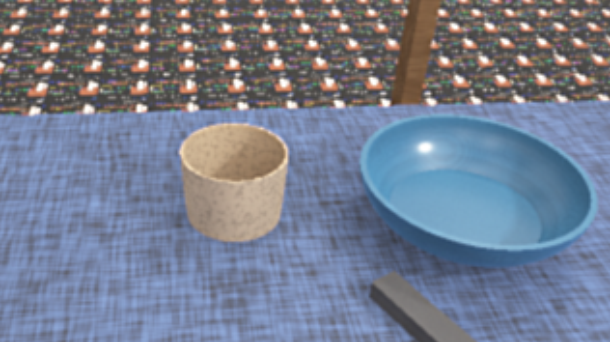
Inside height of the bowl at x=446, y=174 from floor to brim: 31 millimeters
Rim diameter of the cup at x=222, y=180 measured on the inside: 62 millimeters
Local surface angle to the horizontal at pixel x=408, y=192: 1 deg
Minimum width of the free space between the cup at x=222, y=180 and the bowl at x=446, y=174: 46 millimeters
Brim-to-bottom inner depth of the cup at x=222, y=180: 43 millimeters
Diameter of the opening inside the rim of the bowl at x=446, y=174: 137 millimeters
